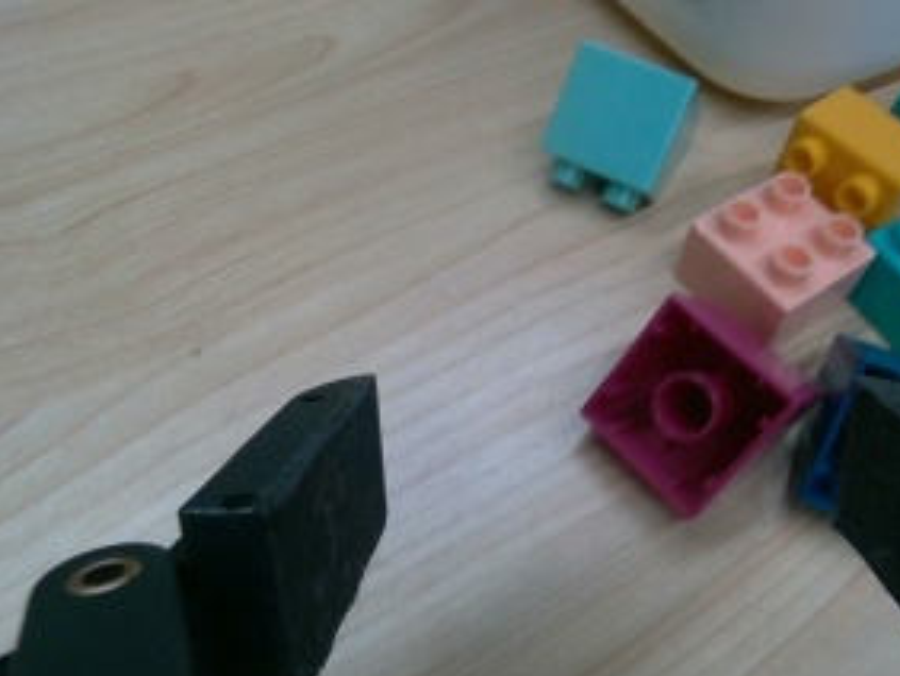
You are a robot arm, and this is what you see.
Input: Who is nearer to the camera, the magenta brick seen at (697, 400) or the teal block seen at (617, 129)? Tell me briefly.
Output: Looks like the magenta brick.
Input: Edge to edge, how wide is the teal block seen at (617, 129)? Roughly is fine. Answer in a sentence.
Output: I'd put it at 3cm.
